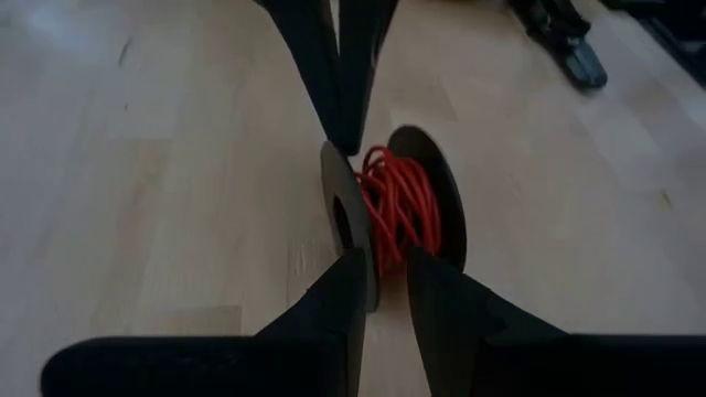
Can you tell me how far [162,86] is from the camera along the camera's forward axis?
0.224 m

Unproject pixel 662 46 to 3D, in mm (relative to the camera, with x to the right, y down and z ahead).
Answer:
(260, -131, 299)

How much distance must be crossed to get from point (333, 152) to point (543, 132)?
15.7 cm

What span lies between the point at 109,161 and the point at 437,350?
0.193 metres

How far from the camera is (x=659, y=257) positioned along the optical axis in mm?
183

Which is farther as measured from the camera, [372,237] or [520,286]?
[520,286]

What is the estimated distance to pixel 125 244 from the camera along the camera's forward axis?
0.539 feet

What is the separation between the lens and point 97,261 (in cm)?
15.8

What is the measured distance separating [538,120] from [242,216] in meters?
0.196

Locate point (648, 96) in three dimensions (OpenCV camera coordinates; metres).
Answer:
(0.214, -0.077, 0.258)

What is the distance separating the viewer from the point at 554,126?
9.15 inches

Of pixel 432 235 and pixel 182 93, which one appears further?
pixel 182 93

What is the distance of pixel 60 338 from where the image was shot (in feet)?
0.460

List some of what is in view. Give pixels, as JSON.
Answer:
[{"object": "small spool", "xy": [330, 199]}]

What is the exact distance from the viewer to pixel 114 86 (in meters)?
0.220

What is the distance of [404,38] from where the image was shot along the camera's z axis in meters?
0.275

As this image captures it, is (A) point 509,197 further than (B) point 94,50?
No

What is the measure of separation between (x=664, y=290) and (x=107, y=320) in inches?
10.04
